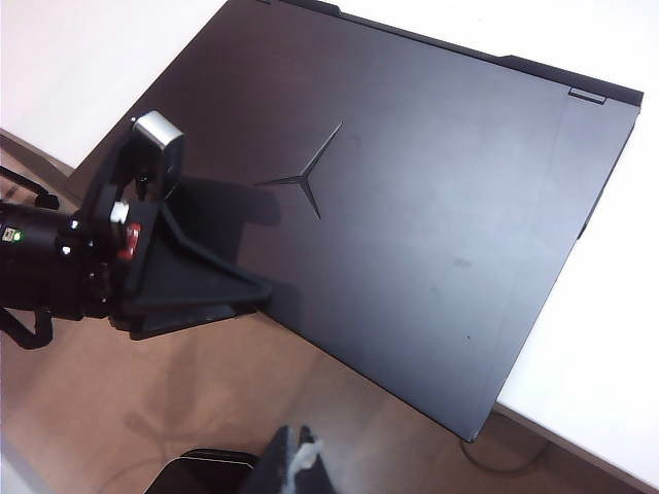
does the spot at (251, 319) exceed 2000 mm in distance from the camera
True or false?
false

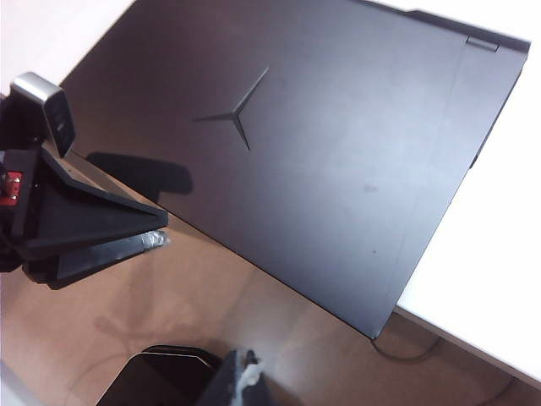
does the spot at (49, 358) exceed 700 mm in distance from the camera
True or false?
true

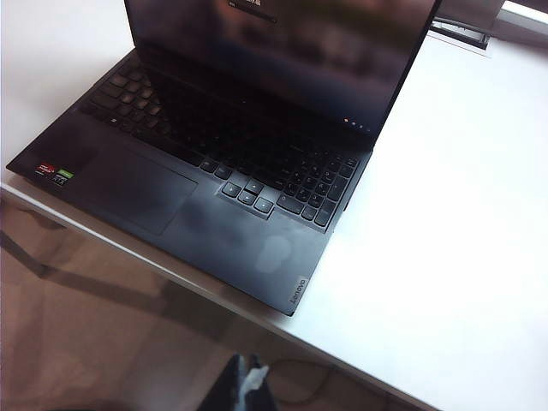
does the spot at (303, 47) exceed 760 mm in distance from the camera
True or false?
false

